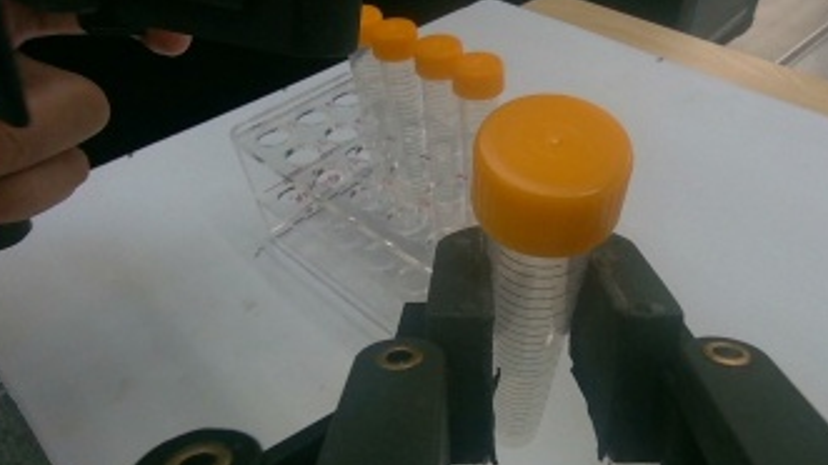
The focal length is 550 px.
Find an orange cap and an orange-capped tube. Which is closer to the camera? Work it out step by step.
Orange cap: at (479, 66), depth ≈ 21.2 cm
Orange-capped tube: at (569, 208), depth ≈ 6.8 cm
Compare the depths: 6.8 < 21.2
Closer to the camera: orange-capped tube
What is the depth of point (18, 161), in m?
0.151
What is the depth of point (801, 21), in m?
2.172
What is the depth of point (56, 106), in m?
0.152
